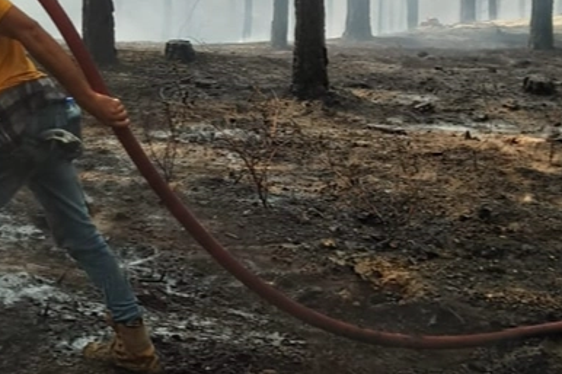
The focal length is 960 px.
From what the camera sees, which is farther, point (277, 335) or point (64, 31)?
point (277, 335)

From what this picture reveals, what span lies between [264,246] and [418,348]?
5.24 ft

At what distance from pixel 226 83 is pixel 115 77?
4.34 feet

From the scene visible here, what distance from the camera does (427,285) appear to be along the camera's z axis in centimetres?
572

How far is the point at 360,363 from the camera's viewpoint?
4731 millimetres

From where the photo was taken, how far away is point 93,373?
435 centimetres

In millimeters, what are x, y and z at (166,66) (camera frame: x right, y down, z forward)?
(-1414, -1497, 11774)

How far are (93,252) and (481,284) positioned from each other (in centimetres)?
269

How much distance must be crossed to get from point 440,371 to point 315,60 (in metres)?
6.07

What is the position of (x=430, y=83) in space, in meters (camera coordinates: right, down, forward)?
(1.94, -1.35, 12.41)

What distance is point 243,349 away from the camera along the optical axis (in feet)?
15.6

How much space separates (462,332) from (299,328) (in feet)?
2.92

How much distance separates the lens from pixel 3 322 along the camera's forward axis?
15.5 ft

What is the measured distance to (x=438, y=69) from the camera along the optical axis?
1391cm

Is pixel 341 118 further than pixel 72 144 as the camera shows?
Yes

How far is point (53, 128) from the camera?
3.83 metres

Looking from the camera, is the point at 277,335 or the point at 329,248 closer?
the point at 277,335

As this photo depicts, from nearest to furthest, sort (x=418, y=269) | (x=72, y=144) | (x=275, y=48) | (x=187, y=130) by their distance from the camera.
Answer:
(x=72, y=144) < (x=418, y=269) < (x=187, y=130) < (x=275, y=48)

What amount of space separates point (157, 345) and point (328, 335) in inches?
35.1

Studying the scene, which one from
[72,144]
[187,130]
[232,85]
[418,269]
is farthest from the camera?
[232,85]

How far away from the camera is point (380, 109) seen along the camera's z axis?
10.4m

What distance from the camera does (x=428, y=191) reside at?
754 cm

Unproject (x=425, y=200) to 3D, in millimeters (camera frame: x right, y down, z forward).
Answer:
(1105, 97, 7322)
